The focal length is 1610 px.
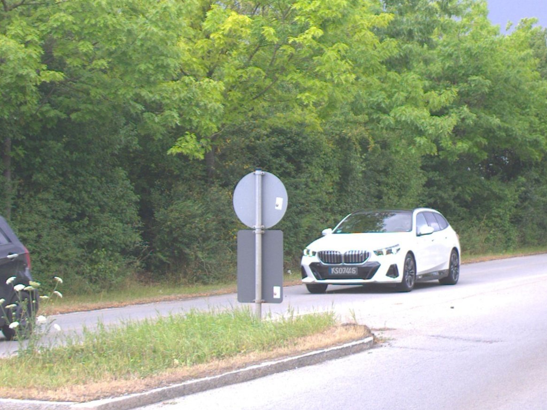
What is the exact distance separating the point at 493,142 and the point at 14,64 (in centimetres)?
2911

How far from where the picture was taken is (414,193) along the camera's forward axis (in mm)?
45678

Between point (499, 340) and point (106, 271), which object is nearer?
point (499, 340)

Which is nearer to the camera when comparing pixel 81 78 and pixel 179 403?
pixel 179 403

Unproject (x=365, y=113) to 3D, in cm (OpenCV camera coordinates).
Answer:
(229, -227, 4027)

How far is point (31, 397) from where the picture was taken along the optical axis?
11.0 meters

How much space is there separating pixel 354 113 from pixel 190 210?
8.64 metres

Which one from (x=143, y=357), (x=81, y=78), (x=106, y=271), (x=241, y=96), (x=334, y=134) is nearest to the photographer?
(x=143, y=357)

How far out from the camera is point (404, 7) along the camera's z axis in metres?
42.4

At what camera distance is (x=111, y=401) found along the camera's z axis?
10949mm

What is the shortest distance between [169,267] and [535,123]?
897 inches

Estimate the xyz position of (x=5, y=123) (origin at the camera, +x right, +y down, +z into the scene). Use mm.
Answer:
(-4335, -1313, 26069)

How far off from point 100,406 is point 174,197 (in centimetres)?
2326

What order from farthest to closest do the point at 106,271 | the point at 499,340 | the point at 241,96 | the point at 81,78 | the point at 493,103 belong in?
the point at 493,103, the point at 241,96, the point at 106,271, the point at 81,78, the point at 499,340

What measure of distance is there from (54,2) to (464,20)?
26.0m

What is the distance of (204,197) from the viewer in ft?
108

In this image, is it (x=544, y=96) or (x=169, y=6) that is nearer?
(x=169, y=6)

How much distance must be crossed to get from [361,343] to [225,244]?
17.4m

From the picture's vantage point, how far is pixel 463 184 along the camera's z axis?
5215cm

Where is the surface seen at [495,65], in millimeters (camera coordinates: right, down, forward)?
(7010, -4358, 50744)

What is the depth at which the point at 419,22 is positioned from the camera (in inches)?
1690

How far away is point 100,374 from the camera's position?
11.9 meters

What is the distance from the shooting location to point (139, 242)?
29.9m
